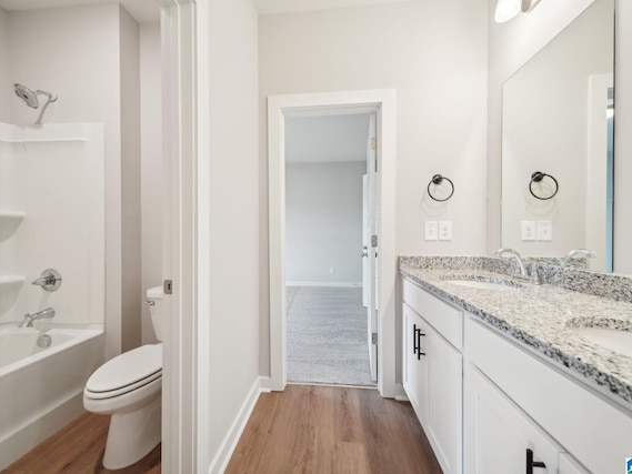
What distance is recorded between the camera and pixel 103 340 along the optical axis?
1707 mm

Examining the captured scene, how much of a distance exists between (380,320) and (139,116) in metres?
2.39

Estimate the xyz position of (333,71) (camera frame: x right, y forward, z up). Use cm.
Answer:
(12, 175, 117)

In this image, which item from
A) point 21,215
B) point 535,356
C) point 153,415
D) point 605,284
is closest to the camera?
point 535,356

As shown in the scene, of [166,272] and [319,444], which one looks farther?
[319,444]

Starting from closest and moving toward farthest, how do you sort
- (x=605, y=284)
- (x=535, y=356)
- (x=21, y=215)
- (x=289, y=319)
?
(x=535, y=356), (x=605, y=284), (x=21, y=215), (x=289, y=319)

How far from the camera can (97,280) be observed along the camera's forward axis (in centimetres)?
172

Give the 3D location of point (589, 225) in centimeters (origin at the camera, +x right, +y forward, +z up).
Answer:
(114, 105, 5)

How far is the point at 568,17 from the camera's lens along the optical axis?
116 centimetres

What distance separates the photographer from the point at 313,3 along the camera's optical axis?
5.55ft

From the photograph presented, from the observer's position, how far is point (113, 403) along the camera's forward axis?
3.61 ft

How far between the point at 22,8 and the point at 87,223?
162 centimetres

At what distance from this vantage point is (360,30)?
1.73m

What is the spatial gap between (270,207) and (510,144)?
5.12 feet

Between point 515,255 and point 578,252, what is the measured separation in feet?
0.78

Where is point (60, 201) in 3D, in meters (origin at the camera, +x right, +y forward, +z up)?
(-1.82, 1.73, 0.25)

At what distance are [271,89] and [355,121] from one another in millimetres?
1853

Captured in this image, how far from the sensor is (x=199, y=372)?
3.16 feet

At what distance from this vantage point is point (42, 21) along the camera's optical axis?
5.78 feet

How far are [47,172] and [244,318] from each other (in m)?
1.77

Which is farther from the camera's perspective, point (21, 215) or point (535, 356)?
point (21, 215)

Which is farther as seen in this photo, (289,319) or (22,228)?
(289,319)

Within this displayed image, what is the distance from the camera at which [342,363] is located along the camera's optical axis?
2.13m
